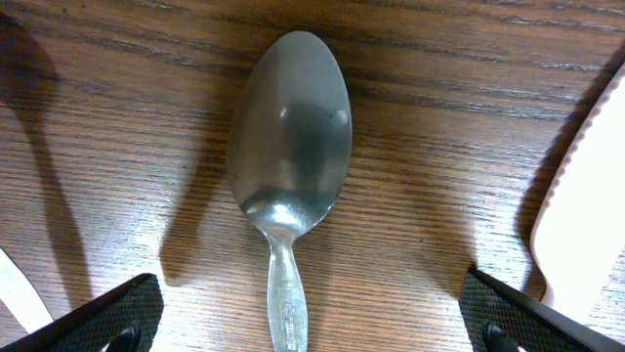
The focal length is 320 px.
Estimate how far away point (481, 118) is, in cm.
7.5
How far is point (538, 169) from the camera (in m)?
0.079
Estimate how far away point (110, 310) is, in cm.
7.2
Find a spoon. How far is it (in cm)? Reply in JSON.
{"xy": [289, 145], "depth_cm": 6.6}
